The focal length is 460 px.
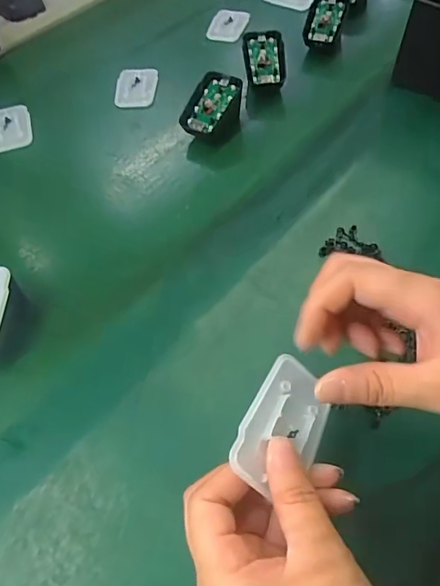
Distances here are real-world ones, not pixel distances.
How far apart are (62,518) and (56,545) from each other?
0.048 feet

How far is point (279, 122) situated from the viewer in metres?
0.493

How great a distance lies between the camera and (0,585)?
26.2 cm

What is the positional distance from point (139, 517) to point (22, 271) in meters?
0.597

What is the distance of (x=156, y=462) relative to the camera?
300 mm

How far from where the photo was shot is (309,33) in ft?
1.743

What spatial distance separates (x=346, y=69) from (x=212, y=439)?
1.446 feet

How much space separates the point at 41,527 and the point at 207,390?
132mm

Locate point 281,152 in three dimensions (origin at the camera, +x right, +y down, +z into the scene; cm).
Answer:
(6.3, -14.3, 46.9)

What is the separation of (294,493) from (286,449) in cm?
2.0

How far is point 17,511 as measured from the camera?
11.13 inches

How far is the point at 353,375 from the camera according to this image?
20.7cm

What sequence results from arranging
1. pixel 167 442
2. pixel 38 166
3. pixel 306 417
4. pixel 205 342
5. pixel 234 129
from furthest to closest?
1. pixel 38 166
2. pixel 234 129
3. pixel 205 342
4. pixel 167 442
5. pixel 306 417

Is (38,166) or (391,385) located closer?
(391,385)

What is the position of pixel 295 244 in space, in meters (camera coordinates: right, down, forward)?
(0.063, -0.040, 0.379)

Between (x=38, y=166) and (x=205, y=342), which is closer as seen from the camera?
(x=205, y=342)

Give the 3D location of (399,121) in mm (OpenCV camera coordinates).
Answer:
(186, -177, 466)

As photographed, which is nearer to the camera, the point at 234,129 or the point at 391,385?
the point at 391,385

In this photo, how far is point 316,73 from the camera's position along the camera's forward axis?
51.0 centimetres

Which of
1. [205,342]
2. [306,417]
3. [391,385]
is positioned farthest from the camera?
[205,342]

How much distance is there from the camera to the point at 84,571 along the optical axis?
0.263 m

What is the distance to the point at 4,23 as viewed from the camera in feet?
2.031

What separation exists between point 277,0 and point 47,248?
1.667ft
